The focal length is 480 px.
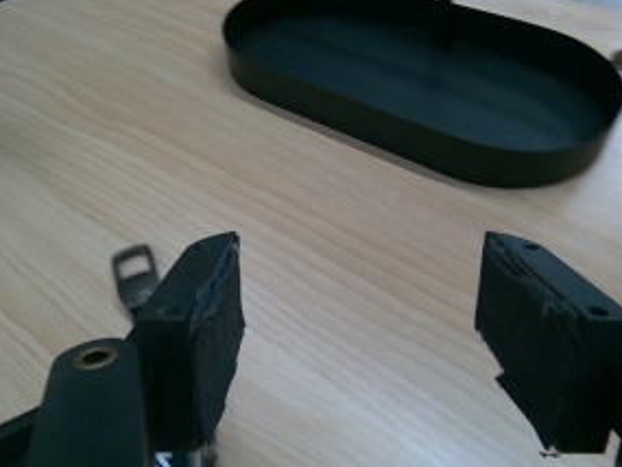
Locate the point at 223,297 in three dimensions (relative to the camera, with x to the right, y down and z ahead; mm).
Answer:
(-15, 11, 82)

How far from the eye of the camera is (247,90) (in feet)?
1.17

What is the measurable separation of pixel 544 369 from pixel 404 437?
131 millimetres

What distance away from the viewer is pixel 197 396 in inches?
2.77

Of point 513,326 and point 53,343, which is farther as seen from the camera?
point 53,343

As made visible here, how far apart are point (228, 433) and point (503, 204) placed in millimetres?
194

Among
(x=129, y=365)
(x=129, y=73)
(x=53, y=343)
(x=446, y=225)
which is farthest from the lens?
(x=129, y=73)

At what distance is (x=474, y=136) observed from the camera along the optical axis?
31.3 cm

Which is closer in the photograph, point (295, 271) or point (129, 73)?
point (295, 271)

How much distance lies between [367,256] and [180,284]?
7.17 inches

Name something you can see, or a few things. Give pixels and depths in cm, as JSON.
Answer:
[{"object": "tray", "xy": [426, 151], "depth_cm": 28.8}]

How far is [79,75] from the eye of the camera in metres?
0.38

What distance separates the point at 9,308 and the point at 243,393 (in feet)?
0.43

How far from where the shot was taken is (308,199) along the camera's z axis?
0.28 meters

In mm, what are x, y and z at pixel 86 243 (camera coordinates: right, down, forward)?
(-125, 6, 266)

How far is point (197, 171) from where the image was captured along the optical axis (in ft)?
0.99

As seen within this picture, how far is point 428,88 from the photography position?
13.83 inches

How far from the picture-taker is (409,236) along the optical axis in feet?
0.85
